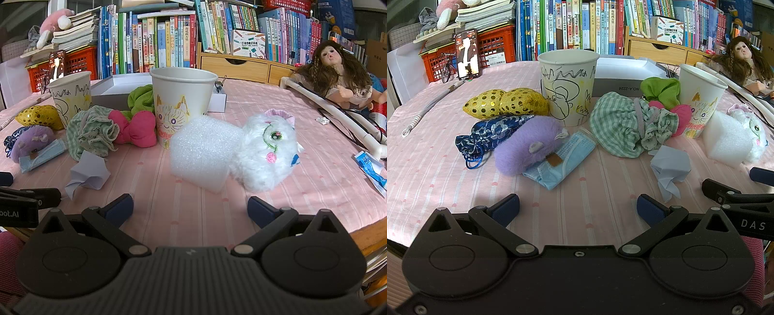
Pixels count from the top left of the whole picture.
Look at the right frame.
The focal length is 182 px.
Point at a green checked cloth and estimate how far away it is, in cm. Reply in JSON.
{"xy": [623, 125], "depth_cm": 18.6}
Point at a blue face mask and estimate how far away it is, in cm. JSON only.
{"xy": [561, 159], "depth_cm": 17.3}
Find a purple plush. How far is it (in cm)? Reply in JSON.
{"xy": [527, 147], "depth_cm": 15.3}
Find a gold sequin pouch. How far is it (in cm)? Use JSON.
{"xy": [505, 103], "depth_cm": 19.4}
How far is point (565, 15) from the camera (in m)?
0.472
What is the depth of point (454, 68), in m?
0.464
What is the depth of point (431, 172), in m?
0.172
